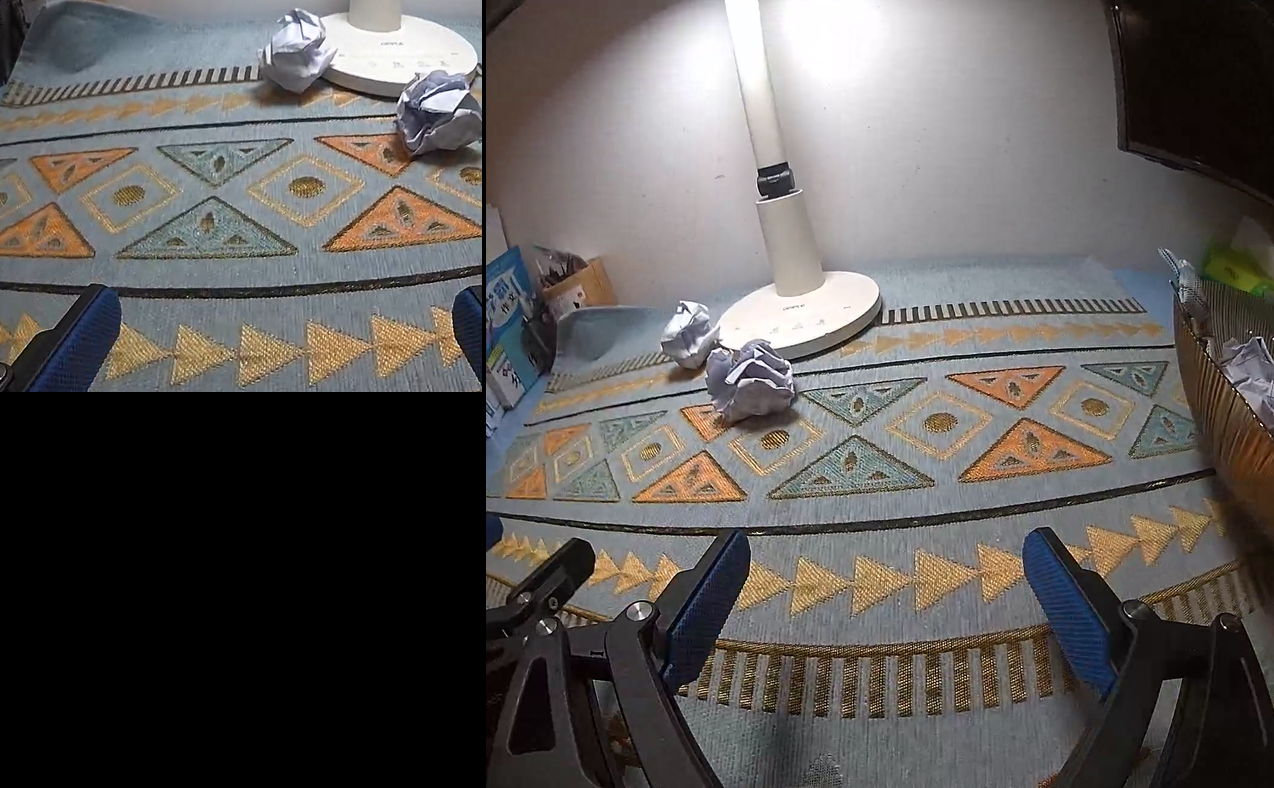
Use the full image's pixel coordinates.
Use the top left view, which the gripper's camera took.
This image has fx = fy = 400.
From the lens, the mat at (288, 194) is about 20.9 centimetres away.
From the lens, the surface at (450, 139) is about 20.4 centimetres away.
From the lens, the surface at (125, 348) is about 15.4 centimetres away.
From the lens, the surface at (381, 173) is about 21.4 centimetres away.
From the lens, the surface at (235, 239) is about 19.1 centimetres away.
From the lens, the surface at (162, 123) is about 27.3 centimetres away.
